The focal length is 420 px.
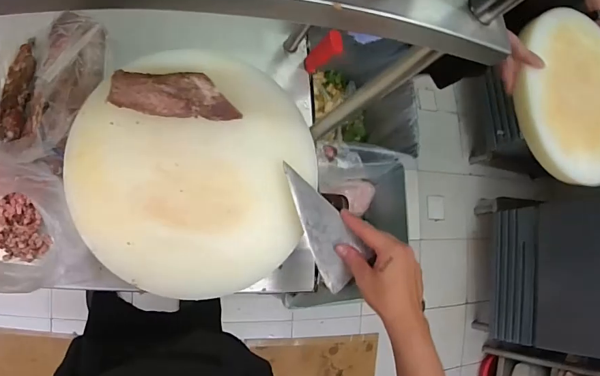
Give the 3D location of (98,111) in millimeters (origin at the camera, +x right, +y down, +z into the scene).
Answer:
(-280, -112, 541)

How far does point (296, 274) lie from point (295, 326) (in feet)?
2.518

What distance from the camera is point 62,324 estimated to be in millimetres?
1224

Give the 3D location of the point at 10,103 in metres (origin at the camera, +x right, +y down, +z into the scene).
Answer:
(-0.453, -0.146, 0.549)

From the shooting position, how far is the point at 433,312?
5.886ft

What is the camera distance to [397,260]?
51.9 cm

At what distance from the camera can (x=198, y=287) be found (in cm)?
55.3

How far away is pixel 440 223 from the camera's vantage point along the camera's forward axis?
1818 millimetres

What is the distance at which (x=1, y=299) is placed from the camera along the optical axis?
118.7 cm

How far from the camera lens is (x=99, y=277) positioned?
0.583 m

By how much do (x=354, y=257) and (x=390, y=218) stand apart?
0.564 meters

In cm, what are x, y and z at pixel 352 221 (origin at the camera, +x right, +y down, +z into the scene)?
(7.2, 4.3, 56.7)

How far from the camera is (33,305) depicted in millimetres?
1200

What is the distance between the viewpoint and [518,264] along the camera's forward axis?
1.492 metres
